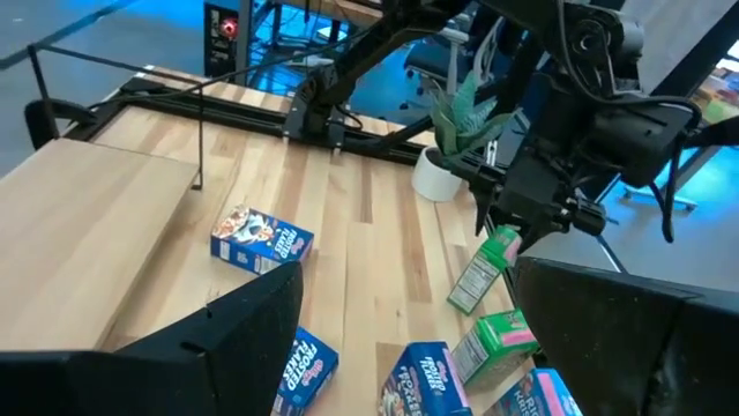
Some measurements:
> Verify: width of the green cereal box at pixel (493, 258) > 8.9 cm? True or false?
false
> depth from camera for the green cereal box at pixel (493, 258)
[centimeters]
49.7 cm
